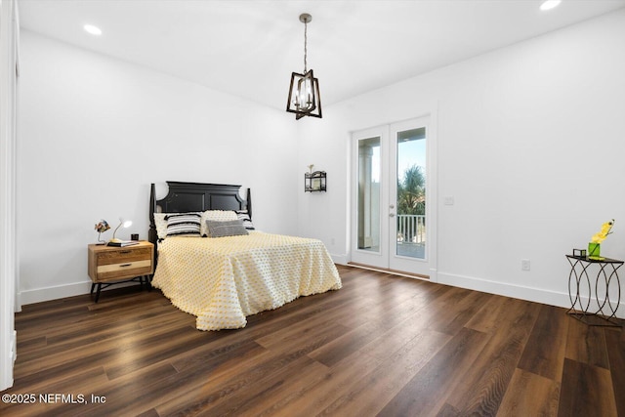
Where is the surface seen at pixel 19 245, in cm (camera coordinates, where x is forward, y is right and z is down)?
(288, -299, 38)

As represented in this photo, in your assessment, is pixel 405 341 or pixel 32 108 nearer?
pixel 405 341

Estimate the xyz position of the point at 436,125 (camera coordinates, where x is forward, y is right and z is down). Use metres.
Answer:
(3.84, 1.68, -1.13)

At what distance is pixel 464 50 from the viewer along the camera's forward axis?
338 cm

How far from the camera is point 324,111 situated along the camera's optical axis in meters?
5.27

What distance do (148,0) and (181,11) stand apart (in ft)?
0.88

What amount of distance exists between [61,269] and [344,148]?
165 inches

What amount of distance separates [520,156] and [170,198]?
14.4 feet

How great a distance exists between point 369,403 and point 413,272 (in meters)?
2.93

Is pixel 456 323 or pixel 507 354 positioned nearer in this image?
pixel 507 354

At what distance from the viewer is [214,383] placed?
5.44 feet

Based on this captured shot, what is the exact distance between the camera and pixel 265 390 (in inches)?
63.0

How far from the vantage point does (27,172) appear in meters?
2.96

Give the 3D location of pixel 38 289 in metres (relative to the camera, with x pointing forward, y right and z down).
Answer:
(3.01, -2.92, 0.86)

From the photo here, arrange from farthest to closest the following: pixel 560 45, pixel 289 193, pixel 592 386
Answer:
pixel 289 193
pixel 560 45
pixel 592 386

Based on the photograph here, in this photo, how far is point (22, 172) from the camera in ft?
9.64

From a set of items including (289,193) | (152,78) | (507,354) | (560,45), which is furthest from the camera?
(289,193)

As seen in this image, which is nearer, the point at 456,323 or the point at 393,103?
the point at 456,323

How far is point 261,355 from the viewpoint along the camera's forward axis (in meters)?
1.96

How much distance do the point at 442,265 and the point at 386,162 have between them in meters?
1.74

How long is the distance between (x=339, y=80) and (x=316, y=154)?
1521 millimetres

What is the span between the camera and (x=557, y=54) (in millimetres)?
2986

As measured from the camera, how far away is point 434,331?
234 centimetres
